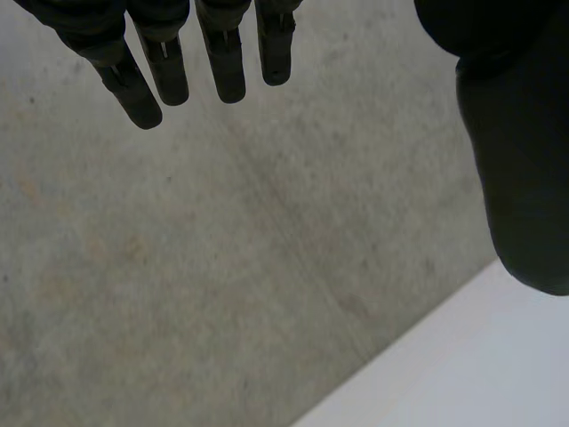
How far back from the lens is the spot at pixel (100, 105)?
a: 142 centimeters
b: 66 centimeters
b
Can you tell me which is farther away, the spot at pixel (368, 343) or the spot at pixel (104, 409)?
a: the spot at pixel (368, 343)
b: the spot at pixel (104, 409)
a
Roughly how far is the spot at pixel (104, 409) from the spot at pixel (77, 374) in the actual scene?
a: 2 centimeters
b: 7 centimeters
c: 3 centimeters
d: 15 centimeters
b
